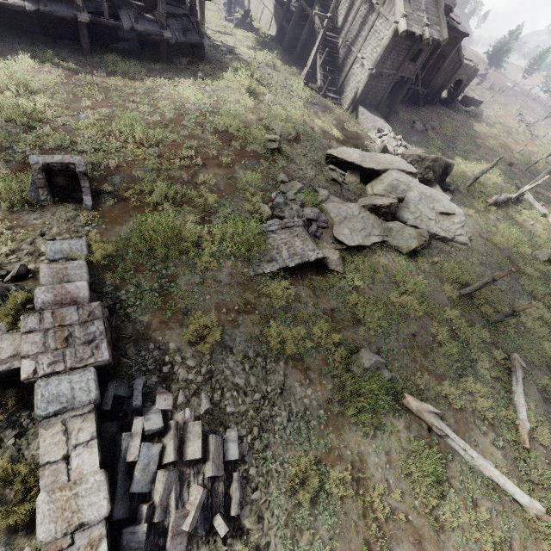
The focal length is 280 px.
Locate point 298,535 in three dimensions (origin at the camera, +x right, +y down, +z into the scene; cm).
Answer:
(49, 555, 587)

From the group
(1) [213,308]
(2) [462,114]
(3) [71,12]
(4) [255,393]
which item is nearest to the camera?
(4) [255,393]

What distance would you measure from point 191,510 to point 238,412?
201 centimetres

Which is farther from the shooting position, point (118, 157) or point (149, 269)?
point (118, 157)

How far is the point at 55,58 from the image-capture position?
47.0 ft

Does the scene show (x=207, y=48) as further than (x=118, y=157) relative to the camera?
Yes

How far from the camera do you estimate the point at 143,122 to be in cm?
1254

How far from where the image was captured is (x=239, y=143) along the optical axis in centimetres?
1372

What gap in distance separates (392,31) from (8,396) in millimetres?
28010

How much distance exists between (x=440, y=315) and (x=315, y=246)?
5.92 metres

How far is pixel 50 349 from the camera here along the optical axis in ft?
16.5

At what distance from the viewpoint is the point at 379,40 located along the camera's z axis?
824 inches

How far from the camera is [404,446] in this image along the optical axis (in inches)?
305

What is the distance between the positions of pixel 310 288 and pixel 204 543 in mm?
7346

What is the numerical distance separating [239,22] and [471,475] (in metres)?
37.1

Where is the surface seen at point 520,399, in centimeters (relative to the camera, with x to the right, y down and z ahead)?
(864, 439, 972)

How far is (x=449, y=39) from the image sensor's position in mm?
30203

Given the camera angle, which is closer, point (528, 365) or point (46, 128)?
point (46, 128)

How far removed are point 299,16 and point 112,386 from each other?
32917 millimetres

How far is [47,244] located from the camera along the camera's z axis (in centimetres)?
704

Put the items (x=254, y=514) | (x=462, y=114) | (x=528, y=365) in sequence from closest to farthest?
(x=254, y=514) < (x=528, y=365) < (x=462, y=114)

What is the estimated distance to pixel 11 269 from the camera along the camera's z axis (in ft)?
21.4

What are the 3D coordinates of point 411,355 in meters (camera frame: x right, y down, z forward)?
(4.74, 2.77, 9.58)
